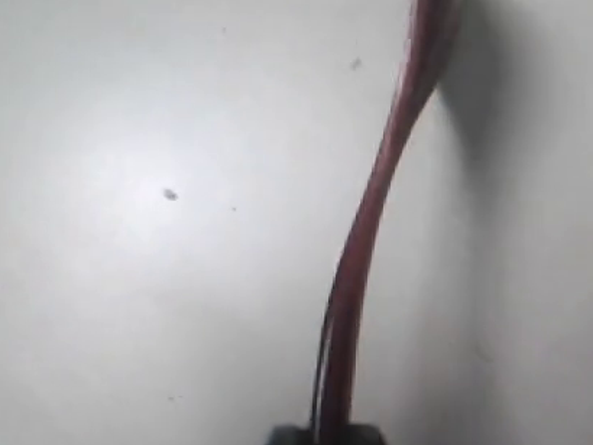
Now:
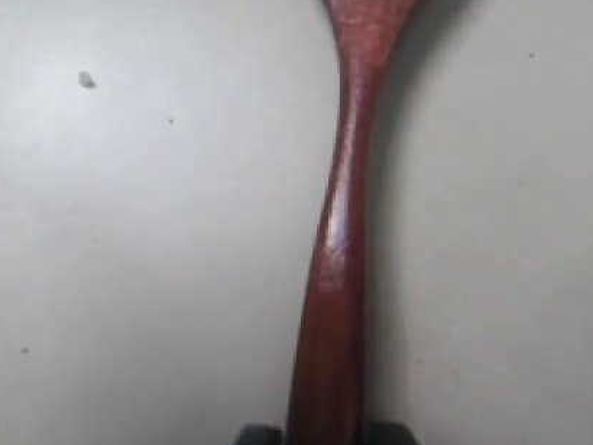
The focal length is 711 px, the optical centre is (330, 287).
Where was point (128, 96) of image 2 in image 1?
[197, 198]
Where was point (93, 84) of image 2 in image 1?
[175, 196]
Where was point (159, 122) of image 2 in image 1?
[223, 212]
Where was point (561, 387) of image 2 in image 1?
[559, 341]
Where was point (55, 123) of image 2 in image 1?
[152, 231]
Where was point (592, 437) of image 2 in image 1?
[589, 374]
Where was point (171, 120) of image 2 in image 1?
[231, 209]
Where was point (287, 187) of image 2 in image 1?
[324, 237]
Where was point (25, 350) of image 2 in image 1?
[165, 397]
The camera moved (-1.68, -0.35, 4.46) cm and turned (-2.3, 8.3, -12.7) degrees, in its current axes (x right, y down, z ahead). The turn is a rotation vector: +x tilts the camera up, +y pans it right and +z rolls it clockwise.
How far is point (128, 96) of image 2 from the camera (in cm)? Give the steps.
Match in image 1: (197, 198)
Lens distortion: small
Without the rotation = (197, 198) rotated by (2.3, -8.3, 12.7) degrees = (114, 125)
Disparity in y = 125 - 96 = 29 px
Pixels from centre = 125 - 287 = -162 px
Depth = (focal length * move down - pixels from centre * move ahead) / disparity = (711 * (-0.35) - (-162) * 4.46) / 29 = (-248.85 - (-722.52)) / 29 = 473.67 / 29 = 16.3 cm
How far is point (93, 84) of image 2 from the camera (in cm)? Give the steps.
Match in image 1: (175, 196)
Lens distortion: small
Without the rotation = (175, 196) rotated by (2.3, -8.3, 12.7) degrees = (91, 117)
Disparity in y = 117 - 84 = 33 px
Pixels from centre = 117 - 287 = -170 px
Depth = (focal length * move down - pixels from centre * move ahead) / disparity = (711 * (-0.35) - (-170) * 4.46) / 33 = (-248.85 - (-758.2)) / 33 = 509.35 / 33 = 15.4 cm
